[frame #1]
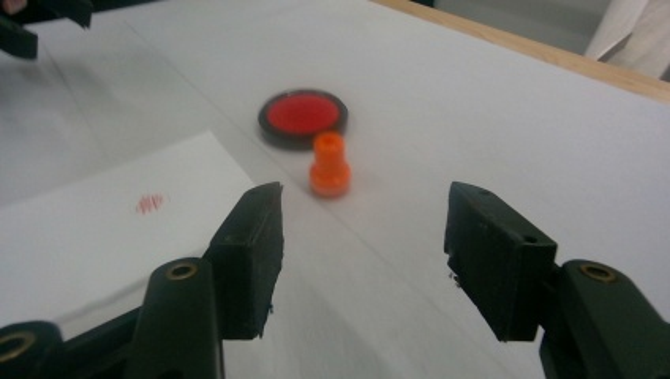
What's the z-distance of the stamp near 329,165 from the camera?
The stamp near 329,165 sits 8.0 inches from the camera.
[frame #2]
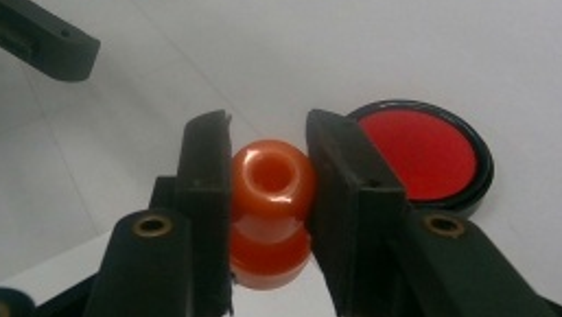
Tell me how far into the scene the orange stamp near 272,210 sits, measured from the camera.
The z-distance from the camera to the orange stamp near 272,210 is 3.5 inches.
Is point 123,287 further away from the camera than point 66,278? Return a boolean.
False
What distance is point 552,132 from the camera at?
The distance from the camera to point 552,132 is 9.5 inches.
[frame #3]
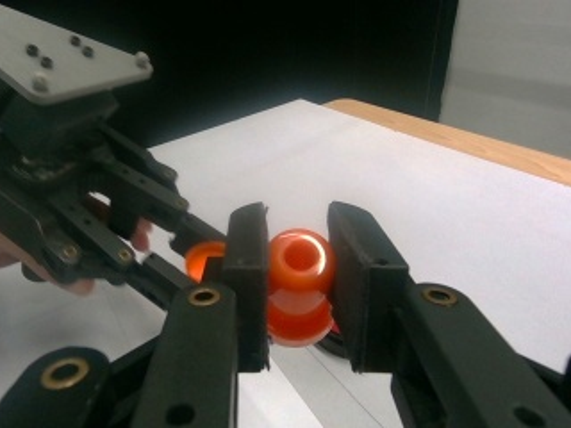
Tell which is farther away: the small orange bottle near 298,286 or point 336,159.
Of the small orange bottle near 298,286 and point 336,159, the camera is farther from point 336,159.
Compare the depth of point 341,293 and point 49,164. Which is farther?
Comparing point 341,293 with point 49,164, the object at greater depth is point 49,164.
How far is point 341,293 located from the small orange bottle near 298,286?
The Euclidean distance from point 341,293 to the small orange bottle near 298,286 measures 0.4 inches.
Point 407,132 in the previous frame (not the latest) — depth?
The distance between the camera and point 407,132 in the previous frame (not the latest) comes out to 8.9 inches.
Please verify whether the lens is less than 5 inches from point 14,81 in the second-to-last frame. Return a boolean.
False
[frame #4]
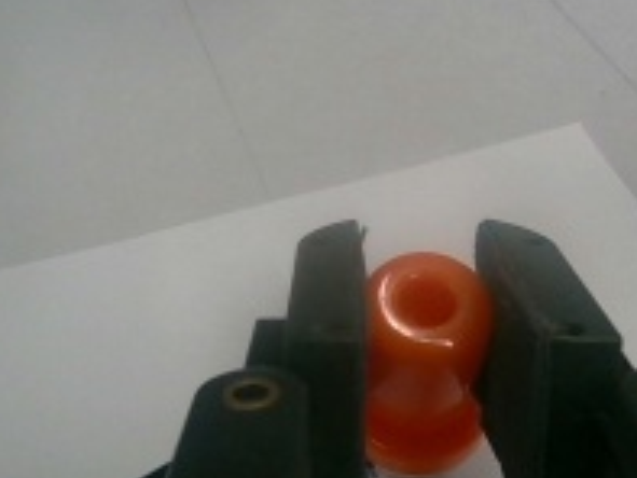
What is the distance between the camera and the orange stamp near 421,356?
Measured from the camera, the orange stamp near 421,356 is 3.2 inches away.
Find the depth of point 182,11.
The estimated depth of point 182,11 from the camera is 7.4 inches.
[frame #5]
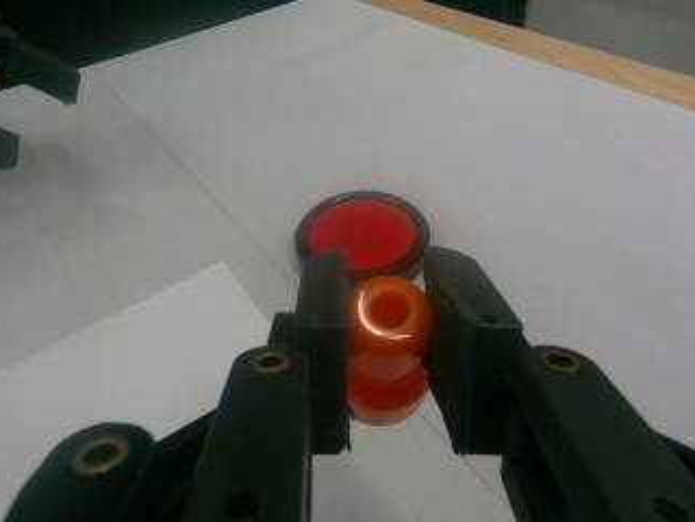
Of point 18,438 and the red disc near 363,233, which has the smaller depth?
In the depth comparison of point 18,438 and the red disc near 363,233, the closer one is point 18,438.
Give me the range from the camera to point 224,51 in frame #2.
From the lens, point 224,51 in frame #2 is about 11.7 inches away.
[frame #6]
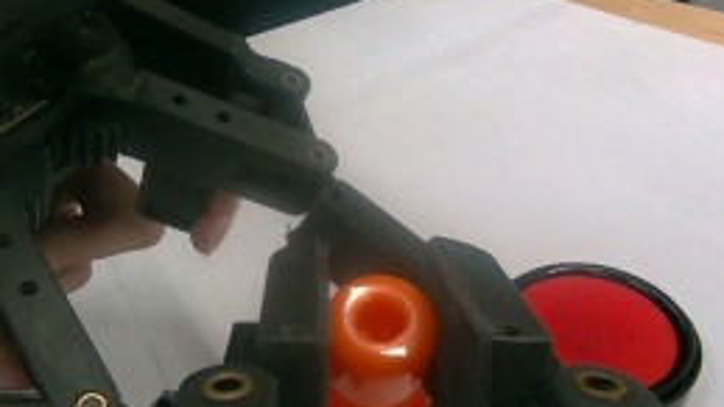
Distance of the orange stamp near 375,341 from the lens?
The depth at the orange stamp near 375,341 is 3.4 inches.
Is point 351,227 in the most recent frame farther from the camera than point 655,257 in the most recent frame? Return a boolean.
False
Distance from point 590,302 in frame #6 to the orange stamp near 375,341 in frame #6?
The direct distance between the orange stamp near 375,341 in frame #6 and point 590,302 in frame #6 works out to 6.2 inches.
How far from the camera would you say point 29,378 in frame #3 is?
As far as I can tell, point 29,378 in frame #3 is 2.0 inches from the camera.
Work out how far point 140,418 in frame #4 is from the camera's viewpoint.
The range from the camera to point 140,418 in frame #4 is 4.7 inches.
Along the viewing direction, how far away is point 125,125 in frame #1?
Relative to the camera, point 125,125 in frame #1 sits at a depth of 10.9 inches.
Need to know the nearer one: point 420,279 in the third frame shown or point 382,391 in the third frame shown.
Comparing how far point 420,279 in the third frame shown and point 382,391 in the third frame shown are from the camera, the nearer is point 382,391 in the third frame shown.
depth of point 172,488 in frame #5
Relative to the camera, point 172,488 in frame #5 sits at a depth of 2.4 inches.
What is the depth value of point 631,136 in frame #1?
Relative to the camera, point 631,136 in frame #1 sits at a depth of 10.3 inches.
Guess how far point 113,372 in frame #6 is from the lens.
From the lens, point 113,372 in frame #6 is about 9.0 inches away.
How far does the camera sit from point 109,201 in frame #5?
The distance between the camera and point 109,201 in frame #5 comes out to 11.9 inches.
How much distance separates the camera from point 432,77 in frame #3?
Looking through the camera, point 432,77 in frame #3 is about 61.2 inches away.
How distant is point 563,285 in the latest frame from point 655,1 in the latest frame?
Measured in 3D, the distance from point 655,1 in the latest frame to point 563,285 in the latest frame is 15.5 inches.
